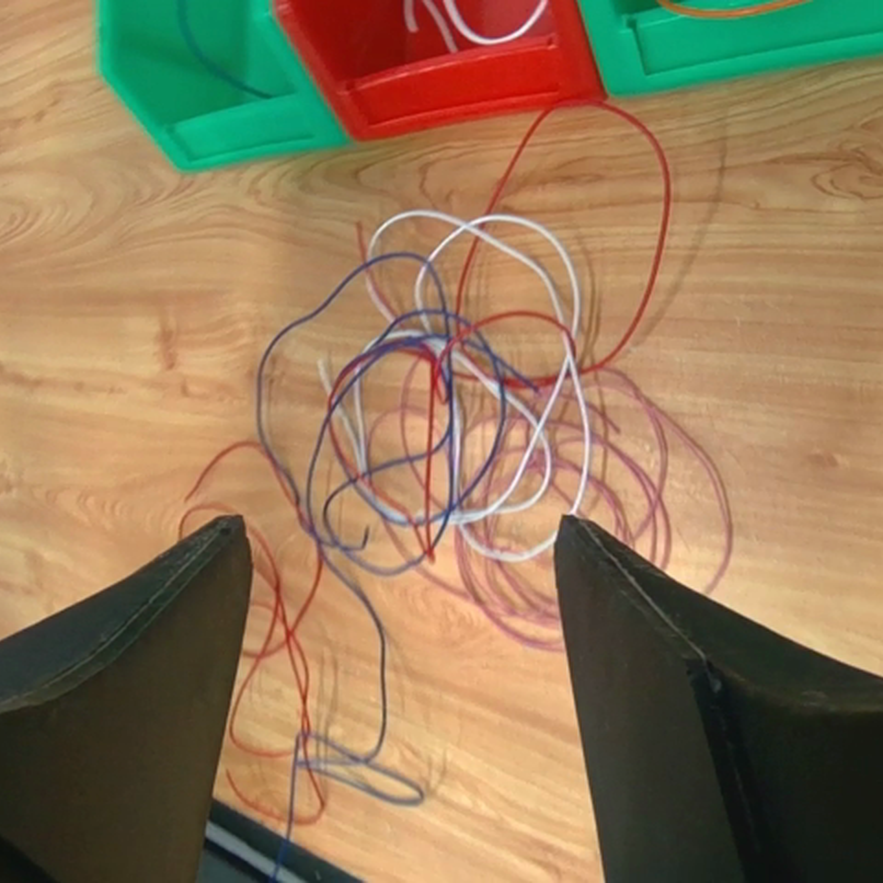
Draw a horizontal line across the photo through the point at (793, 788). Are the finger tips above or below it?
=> above
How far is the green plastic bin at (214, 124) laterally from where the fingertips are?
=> left: 92 millimeters
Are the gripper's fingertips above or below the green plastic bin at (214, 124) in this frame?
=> below
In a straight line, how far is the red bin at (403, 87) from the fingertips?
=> about 234 millimeters
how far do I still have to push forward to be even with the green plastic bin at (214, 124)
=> about 283 millimeters
